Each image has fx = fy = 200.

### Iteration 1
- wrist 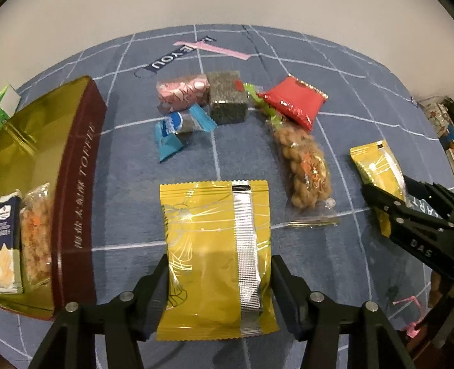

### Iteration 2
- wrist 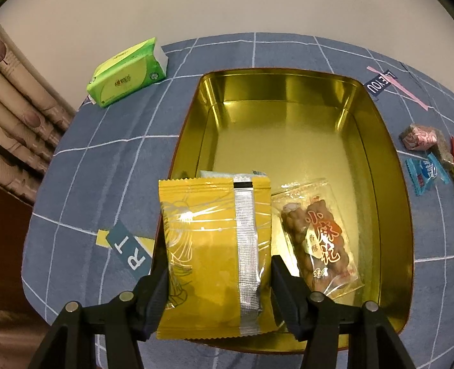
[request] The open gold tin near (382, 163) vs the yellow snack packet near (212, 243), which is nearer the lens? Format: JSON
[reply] {"estimate": "yellow snack packet"}
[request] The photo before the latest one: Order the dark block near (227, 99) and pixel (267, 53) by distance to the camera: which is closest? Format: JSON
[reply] {"estimate": "dark block near (227, 99)"}
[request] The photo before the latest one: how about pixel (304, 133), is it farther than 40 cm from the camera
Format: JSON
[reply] {"estimate": false}
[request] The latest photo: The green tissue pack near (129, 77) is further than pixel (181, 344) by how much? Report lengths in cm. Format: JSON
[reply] {"estimate_cm": 13.7}
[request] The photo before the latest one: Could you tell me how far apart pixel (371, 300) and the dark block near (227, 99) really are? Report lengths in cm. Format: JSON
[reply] {"estimate_cm": 24.8}
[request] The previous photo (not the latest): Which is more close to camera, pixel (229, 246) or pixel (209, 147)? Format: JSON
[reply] {"estimate": "pixel (229, 246)"}
